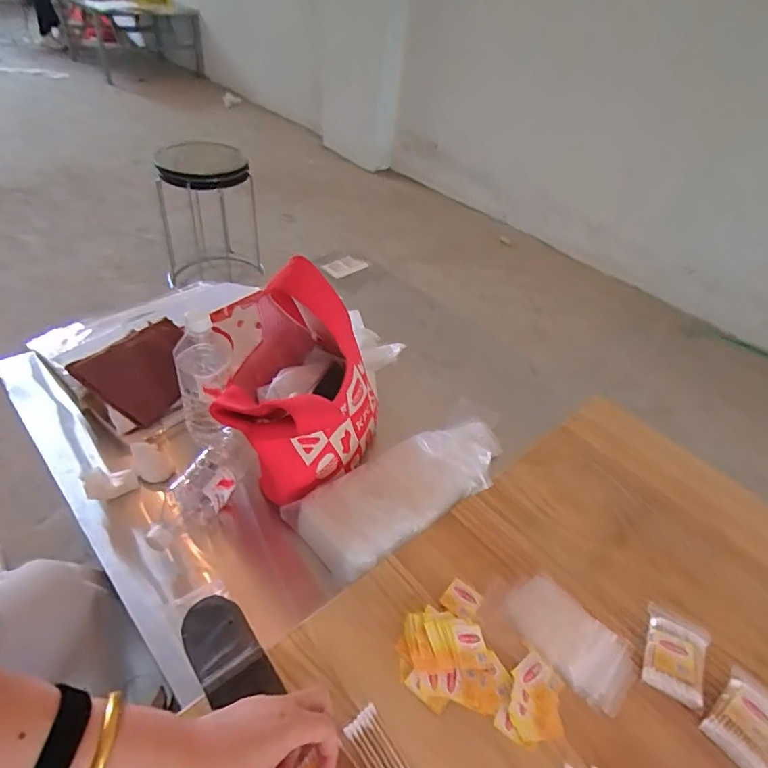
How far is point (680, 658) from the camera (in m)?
0.541
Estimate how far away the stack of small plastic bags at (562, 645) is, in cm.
54.1
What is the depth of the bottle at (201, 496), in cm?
67.5
